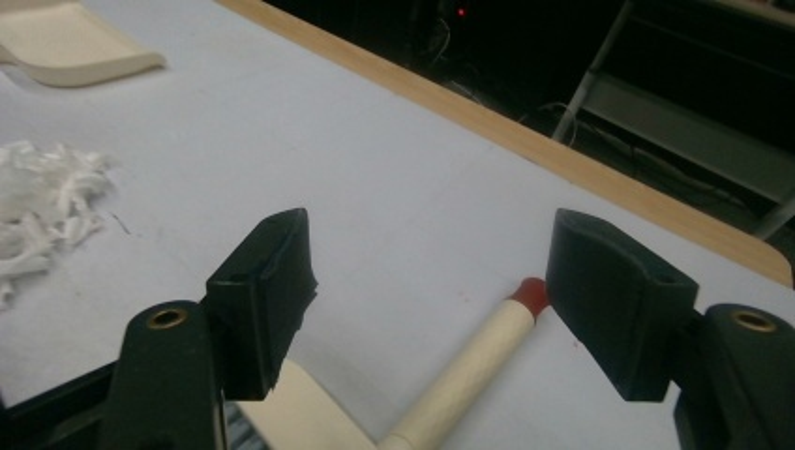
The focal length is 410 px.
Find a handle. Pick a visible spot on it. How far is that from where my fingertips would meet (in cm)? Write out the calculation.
Where the fingertips would meet: pixel (429, 248), depth: about 11.2 cm
Handle: pixel (469, 368), depth: about 22.1 cm
Forward = object depth - fingertip depth = 22.1 - 11.2 = 10.9 cm
Right of the fingertips: about 3.1 cm
Down from the fingertips: about 7.2 cm
Distance = sqrt(forward^2 + right^2 + down^2) = sqrt(10.9^2 + 3.1^2 + 7.2^2) = 13.4 cm
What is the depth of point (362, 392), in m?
0.205
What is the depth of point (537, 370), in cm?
23.1
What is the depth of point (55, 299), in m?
0.211
